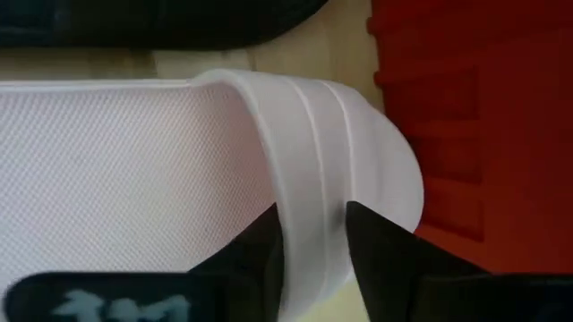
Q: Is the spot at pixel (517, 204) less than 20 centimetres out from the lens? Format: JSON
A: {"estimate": true}
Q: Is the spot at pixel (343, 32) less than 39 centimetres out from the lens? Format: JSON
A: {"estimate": true}
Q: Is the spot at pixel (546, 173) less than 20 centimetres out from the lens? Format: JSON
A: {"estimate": true}
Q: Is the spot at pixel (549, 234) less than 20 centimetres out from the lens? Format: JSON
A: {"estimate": true}
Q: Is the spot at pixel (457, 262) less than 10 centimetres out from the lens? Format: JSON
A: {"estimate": true}
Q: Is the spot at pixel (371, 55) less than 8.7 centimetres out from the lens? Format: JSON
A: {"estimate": false}
